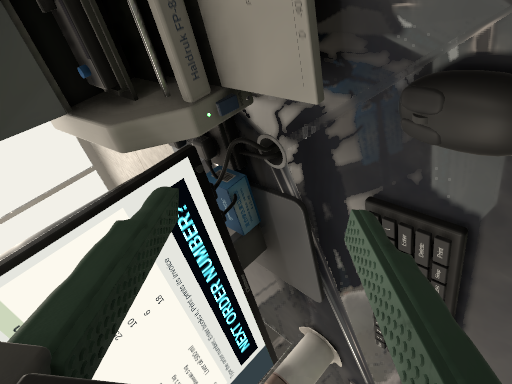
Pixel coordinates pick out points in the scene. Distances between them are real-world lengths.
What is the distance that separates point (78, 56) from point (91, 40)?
46mm

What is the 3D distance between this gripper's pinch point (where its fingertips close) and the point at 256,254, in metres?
0.504

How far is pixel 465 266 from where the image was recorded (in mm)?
371

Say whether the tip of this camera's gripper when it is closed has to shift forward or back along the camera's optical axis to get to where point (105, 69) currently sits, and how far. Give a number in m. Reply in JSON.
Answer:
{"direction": "forward", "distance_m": 0.254}

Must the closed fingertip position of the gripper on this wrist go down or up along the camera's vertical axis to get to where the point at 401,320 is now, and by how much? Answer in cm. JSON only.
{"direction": "down", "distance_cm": 2.6}

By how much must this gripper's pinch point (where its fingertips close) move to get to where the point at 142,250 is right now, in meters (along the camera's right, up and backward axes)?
(-0.041, -0.009, 0.051)

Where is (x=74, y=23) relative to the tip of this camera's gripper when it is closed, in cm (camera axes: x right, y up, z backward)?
(-20.3, 19.6, -21.8)

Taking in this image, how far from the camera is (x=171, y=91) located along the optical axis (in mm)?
450

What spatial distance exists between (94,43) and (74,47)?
41 mm

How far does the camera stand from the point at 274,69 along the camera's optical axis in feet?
1.123

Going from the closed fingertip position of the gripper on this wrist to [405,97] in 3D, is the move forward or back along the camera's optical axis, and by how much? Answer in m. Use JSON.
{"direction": "forward", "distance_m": 0.114}

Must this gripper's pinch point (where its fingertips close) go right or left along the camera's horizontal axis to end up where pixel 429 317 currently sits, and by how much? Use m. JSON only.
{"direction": "right", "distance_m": 0.045}

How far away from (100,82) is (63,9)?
83mm

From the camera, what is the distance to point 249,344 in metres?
0.645

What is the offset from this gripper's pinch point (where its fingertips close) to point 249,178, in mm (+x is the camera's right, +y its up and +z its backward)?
(-15, 34, -431)

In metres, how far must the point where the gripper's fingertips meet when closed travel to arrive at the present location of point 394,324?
0.079

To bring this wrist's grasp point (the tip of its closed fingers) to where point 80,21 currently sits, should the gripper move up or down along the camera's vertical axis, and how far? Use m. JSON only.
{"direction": "up", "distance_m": 0.199}

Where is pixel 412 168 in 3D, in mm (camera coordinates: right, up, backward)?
(156, 23, -349)

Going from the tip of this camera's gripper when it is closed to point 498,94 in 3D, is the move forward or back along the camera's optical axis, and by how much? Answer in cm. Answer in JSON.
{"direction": "forward", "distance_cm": 6.5}

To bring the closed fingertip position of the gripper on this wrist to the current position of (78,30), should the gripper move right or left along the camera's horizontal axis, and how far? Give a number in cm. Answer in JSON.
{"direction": "left", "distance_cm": 20.1}
